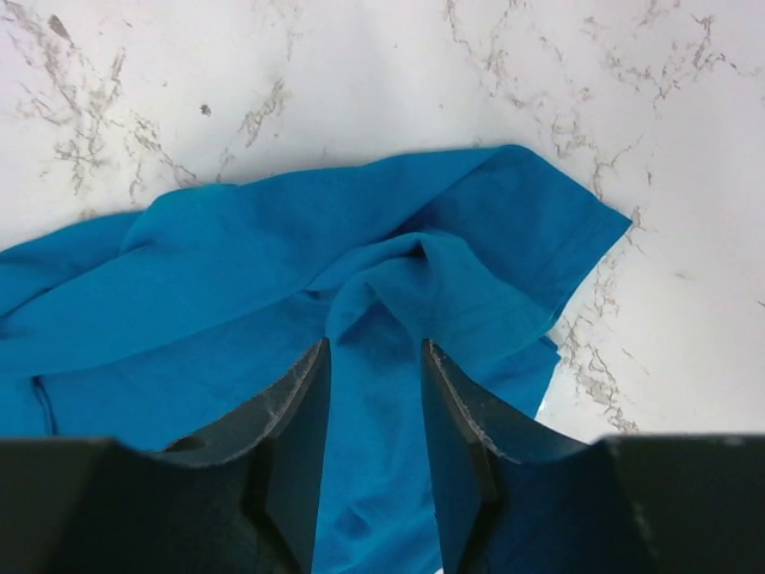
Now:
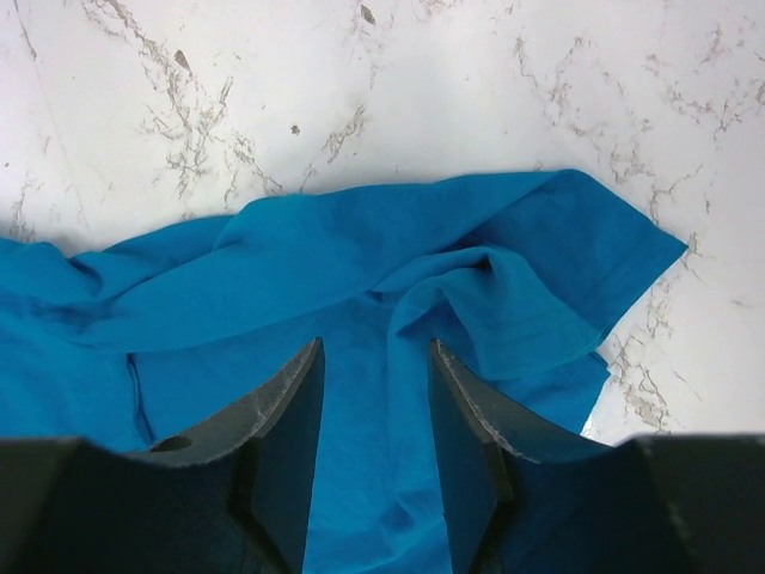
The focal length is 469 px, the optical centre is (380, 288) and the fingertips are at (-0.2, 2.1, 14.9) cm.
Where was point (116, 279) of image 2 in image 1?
[7, 292]
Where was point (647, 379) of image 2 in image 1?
[596, 358]
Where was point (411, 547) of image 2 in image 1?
[370, 552]
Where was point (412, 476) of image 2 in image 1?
[364, 482]
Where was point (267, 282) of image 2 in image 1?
[187, 287]
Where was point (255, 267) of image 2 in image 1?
[171, 270]
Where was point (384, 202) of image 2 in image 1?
[312, 190]
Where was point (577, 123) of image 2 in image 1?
[516, 93]
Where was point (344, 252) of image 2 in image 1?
[272, 249]
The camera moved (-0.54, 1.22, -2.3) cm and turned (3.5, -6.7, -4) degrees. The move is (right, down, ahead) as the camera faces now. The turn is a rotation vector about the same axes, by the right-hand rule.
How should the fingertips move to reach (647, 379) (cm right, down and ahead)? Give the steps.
Match in image 1: (596, 358)
Lens distortion: small
Corrected for the turn = (596, 358) rotated by (-3.5, 6.7, 4) degrees = (663, 411)
Parallax in y = 411 - 379 = 32 px
Pixels from centre = 411 - 288 = 123 px
Depth = (focal length * move down - pixels from centre * move ahead) / parallax = (469 * 1.22 - 123 * (-2.3)) / 32 = (572.18 - (-282.9)) / 32 = 855.08 / 32 = 26.7 cm
Right of the camera: about 15.4 cm
Down from the camera: about 5.3 cm
Offset = (right, down, depth) - fingertips = (15.4, 5.3, 26.7) - (-0.2, 2.1, 14.9) = (15.6, 3.2, 11.8) cm
Would closing now pinch that exact spot? no
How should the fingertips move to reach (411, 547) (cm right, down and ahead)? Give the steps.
Match in image 1: (370, 552)
Lens distortion: small
Corrected for the turn = (370, 552) rotated by (-3.5, 6.7, 4) degrees = (405, 592)
Parallax in y = 592 - 547 = 45 px
Pixels from centre = 592 - 288 = 304 px
Depth = (focal length * move down - pixels from centre * move ahead) / parallax = (469 * 1.22 - 304 * (-2.3)) / 45 = (572.18 - (-699.2)) / 45 = 1271.38 / 45 = 28.3 cm
Right of the camera = (x - centre x) * depth / focal length = (411 - 380) * 28.3 / 469 = 1.9 cm
Down from the camera = (y - centre y) * depth / focal length = (547 - 288) * 28.3 / 469 = 15.6 cm
Offset = (right, down, depth) - fingertips = (1.9, 15.6, 28.3) - (-0.2, 2.1, 14.9) = (2.1, 13.5, 13.4) cm
Would closing now pinch that exact spot? no
